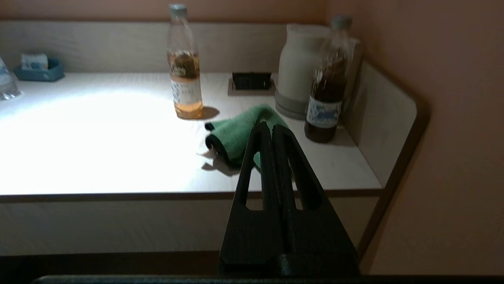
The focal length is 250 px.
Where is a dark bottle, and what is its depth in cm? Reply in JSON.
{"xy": [329, 74], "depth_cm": 43.9}
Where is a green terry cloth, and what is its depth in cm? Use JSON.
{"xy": [226, 139], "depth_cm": 42.0}
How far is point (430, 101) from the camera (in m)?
0.340
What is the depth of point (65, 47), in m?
0.760
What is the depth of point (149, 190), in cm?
40.4
